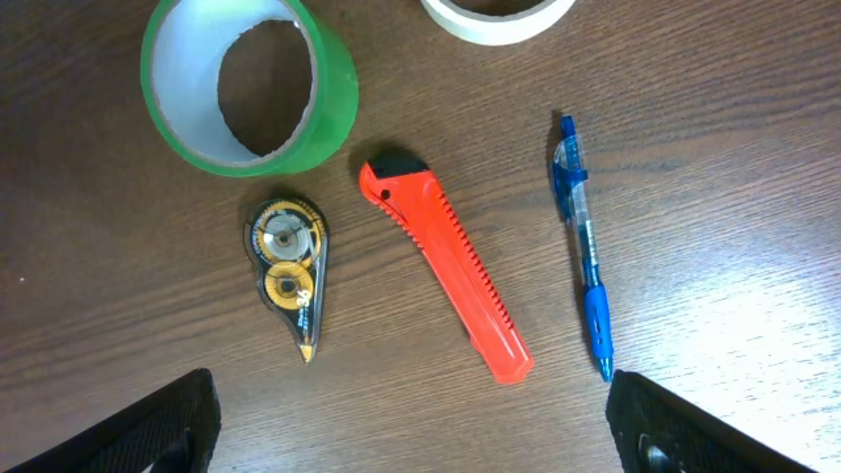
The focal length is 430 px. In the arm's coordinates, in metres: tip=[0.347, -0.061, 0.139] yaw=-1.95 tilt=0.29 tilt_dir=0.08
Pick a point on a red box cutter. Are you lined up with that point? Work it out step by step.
Red box cutter: at (398, 183)
Where the gripper would land: (451, 259)
Offset right in the picture ≈ -0.028 m
Offset up in the picture ≈ 0.041 m
Picture right, in the arm's axes = (cos(yaw), sin(yaw)) = (cos(-1.95), sin(-1.95)) = (-0.370, -0.929)
Picture up, in the arm's axes = (-sin(yaw), cos(yaw)) = (0.929, -0.370)
Move = offset right × picture right + offset up × picture up = -0.028 × (-0.370, -0.929) + 0.041 × (0.929, -0.370) = (0.048, 0.011) m
Target = tip + move = (0.347, -0.061) + (0.048, 0.011) = (0.395, -0.050) m
Distance to move = √(0.048² + 0.011²) = 0.049 m
Lined up (within 0.02 m)? 0.049 ≥ 0.02, so no
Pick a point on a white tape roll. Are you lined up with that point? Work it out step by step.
White tape roll: at (489, 30)
Where the gripper would land: (451, 259)
Offset right in the picture ≈ 0.016 m
Offset up in the picture ≈ 0.112 m
Picture right, in the arm's axes = (cos(yaw), sin(yaw)) = (cos(-1.95), sin(-1.95)) = (-0.370, -0.929)
Picture up, in the arm's axes = (-sin(yaw), cos(yaw)) = (0.929, -0.370)
Move = offset right × picture right + offset up × picture up = 0.016 × (-0.370, -0.929) + 0.112 × (0.929, -0.370) = (0.098, -0.056) m
Target = tip + move = (0.347, -0.061) + (0.098, -0.056) = (0.445, -0.117) m
Distance to move = √(0.098² + (-0.056)²) = 0.113 m
Lined up (within 0.02 m)? 0.113 ≥ 0.02, so no
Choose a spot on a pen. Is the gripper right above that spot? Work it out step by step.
Pen: at (568, 163)
Where the gripper would land: (451, 259)
Offset right in the picture ≈ 0.057 m
Offset up in the picture ≈ 0.051 m
Picture right, in the arm's axes = (cos(yaw), sin(yaw)) = (cos(-1.95), sin(-1.95)) = (-0.370, -0.929)
Picture up, in the arm's axes = (-sin(yaw), cos(yaw)) = (0.929, -0.370)
Move = offset right × picture right + offset up × picture up = 0.057 × (-0.370, -0.929) + 0.051 × (0.929, -0.370) = (0.026, -0.072) m
Target = tip + move = (0.347, -0.061) + (0.026, -0.072) = (0.373, -0.133) m
Distance to move = √(0.026² + (-0.072)²) = 0.077 m
Lined up (within 0.02 m)? 0.077 ≥ 0.02, so no
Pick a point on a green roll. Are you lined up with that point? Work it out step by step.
Green roll: at (193, 28)
Where the gripper would land: (451, 259)
Offset right in the picture ≈ -0.124 m
Offset up in the picture ≈ 0.114 m
Picture right, in the arm's axes = (cos(yaw), sin(yaw)) = (cos(-1.95), sin(-1.95)) = (-0.370, -0.929)
Picture up, in the arm's axes = (-sin(yaw), cos(yaw)) = (0.929, -0.370)
Move = offset right × picture right + offset up × picture up = -0.124 × (-0.370, -0.929) + 0.114 × (0.929, -0.370) = (0.152, 0.073) m
Target = tip + move = (0.347, -0.061) + (0.152, 0.073) = (0.499, 0.012) m
Distance to move = √(0.152² + 0.073²) = 0.169 m
Lined up (within 0.02 m)? 0.169 ≥ 0.02, so no
